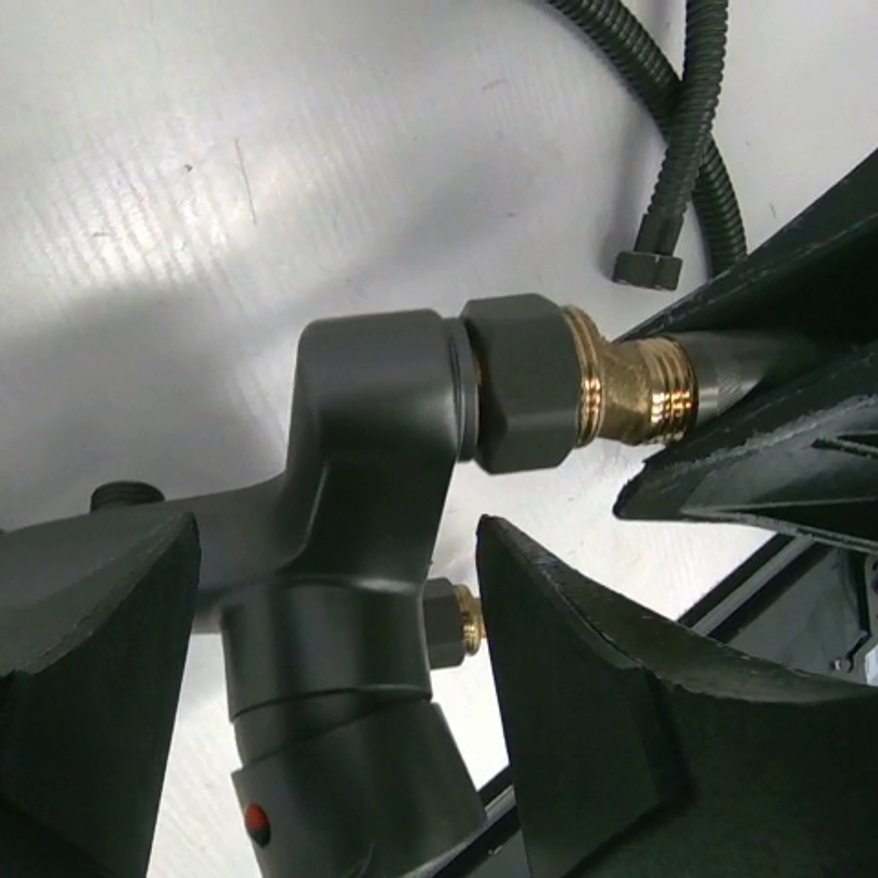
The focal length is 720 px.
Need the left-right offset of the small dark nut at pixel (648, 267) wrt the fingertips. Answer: Right: 11.7 cm.
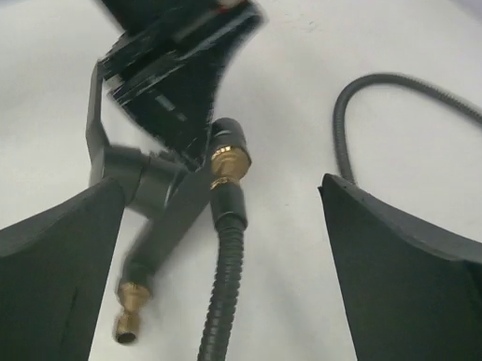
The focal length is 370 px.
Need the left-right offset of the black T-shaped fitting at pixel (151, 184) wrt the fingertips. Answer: Left: 5.5 cm.
